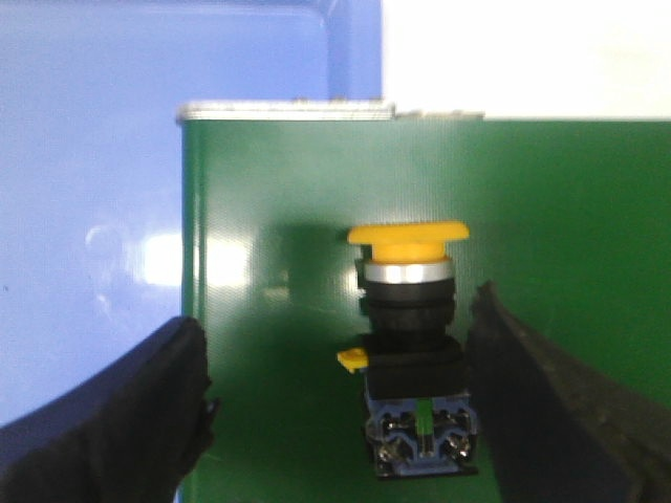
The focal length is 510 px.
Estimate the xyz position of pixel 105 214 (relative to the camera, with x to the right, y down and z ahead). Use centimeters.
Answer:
(-11.2, -0.7, 25.1)

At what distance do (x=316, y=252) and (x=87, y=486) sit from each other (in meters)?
0.122

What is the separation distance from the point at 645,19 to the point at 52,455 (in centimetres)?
30.9

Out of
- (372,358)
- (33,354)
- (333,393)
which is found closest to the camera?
(372,358)

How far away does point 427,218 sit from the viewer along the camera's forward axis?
0.625 ft

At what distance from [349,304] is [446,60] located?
0.145m

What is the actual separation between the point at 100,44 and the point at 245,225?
138mm

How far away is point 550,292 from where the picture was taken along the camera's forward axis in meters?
0.190

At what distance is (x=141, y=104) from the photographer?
25.4 cm

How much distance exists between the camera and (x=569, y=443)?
0.077 meters

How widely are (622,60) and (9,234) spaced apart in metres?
0.315

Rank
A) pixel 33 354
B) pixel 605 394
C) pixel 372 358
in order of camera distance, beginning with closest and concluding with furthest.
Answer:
pixel 605 394, pixel 372 358, pixel 33 354

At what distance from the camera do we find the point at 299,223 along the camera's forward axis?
0.618ft

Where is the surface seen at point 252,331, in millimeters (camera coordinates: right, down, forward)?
(-31, 38, 187)

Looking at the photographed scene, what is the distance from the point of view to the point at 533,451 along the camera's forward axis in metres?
0.089

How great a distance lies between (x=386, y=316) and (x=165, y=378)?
80mm

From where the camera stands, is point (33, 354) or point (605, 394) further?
point (33, 354)

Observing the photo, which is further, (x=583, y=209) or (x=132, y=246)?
(x=132, y=246)

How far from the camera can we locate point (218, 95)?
25.5 cm

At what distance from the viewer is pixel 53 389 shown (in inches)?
9.69

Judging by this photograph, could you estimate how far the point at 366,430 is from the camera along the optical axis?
16.3 cm

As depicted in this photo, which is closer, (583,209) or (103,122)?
(583,209)

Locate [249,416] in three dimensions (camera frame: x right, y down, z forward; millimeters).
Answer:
(-31, 67, 185)
